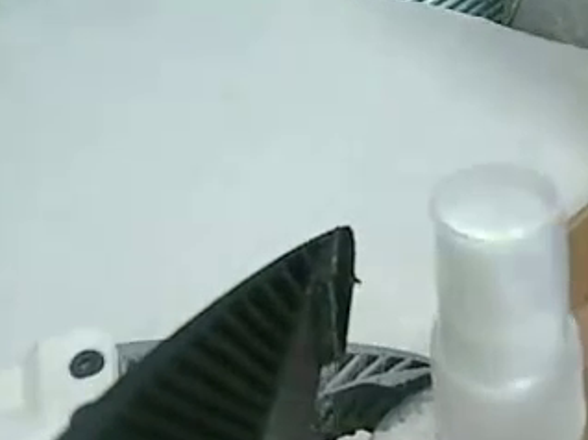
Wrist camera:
1. Which of these is closer to the viewer: point 148,28 or point 263,407?
point 263,407
2. Point 89,320 or point 420,48, farther from camera?
point 420,48
3. Is the gap between the camera and point 265,110 smaller than 30 centimeters?
No.
4. If you stretched a string from point 265,110 straight to point 420,48, how long would it be? Report lengths in cm. A rough figure will do. Just the number.
13
